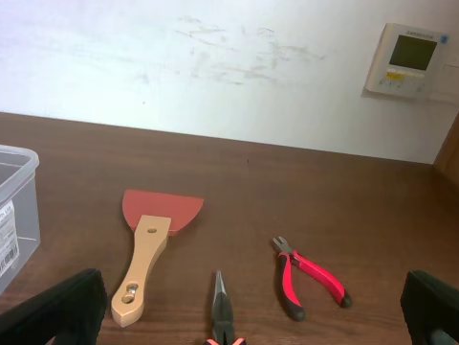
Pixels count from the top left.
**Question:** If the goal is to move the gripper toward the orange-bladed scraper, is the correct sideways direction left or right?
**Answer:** Left

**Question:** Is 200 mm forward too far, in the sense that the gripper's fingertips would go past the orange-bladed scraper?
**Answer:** No

